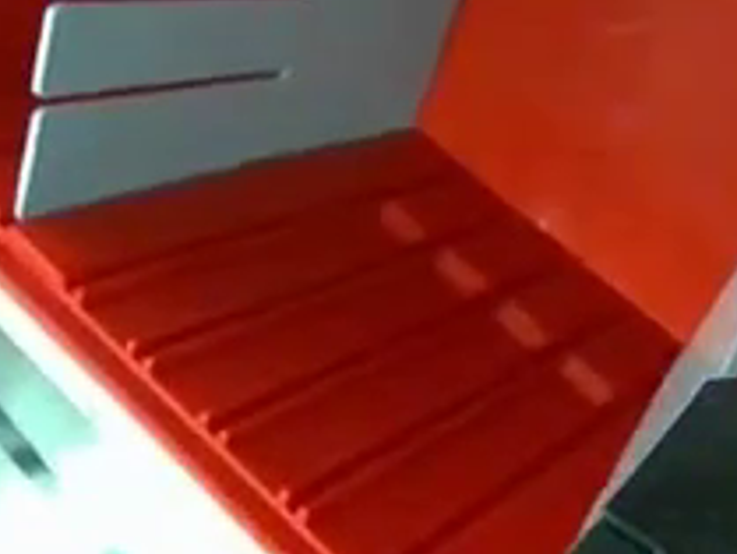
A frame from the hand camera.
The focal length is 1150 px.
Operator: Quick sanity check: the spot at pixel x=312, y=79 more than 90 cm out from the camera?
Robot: no
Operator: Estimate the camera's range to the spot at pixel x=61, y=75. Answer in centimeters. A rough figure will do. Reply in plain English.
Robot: In this image, the depth of the spot at pixel x=61, y=75 is roughly 36 cm.
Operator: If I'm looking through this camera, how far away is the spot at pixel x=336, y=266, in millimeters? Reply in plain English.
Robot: From where the picture was taken, the spot at pixel x=336, y=266 is about 411 mm away.
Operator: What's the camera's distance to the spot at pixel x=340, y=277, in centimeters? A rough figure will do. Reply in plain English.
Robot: The spot at pixel x=340, y=277 appears at a camera distance of 41 cm.
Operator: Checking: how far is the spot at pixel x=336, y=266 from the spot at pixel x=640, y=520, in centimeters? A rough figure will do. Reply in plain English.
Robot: Measured point to point, the spot at pixel x=336, y=266 and the spot at pixel x=640, y=520 are 34 cm apart.
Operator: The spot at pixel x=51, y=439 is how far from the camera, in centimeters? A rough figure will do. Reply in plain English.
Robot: The camera is separated from the spot at pixel x=51, y=439 by 227 cm.
